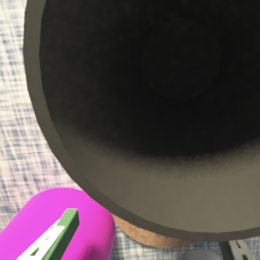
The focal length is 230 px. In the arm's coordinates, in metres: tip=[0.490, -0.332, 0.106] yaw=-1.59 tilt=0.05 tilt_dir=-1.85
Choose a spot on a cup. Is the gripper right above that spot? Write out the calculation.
Cup: at (189, 109)
Where the gripper would land: (150, 169)
Error right in the image ≈ 0.024 m
Error up in the image ≈ 0.050 m
Image right, in the arm's axes = (cos(yaw), sin(yaw)) = (cos(-1.59), sin(-1.59)) = (-0.019, -1.000)
Image up, in the arm's axes = (-sin(yaw), cos(yaw)) = (1.000, -0.019)
Move = error right * image right + error up * image up = 0.024 * (-0.019, -1.000) + 0.050 * (1.000, -0.019) = (0.050, -0.025) m
Target = tip + move = (0.490, -0.332) + (0.050, -0.025) = (0.540, -0.357) m
Length of the move = sqrt(0.050^2 + (-0.025)^2) = 0.056 m
Lined up (within 0.02 m)? 0.056 >= 0.02, so no
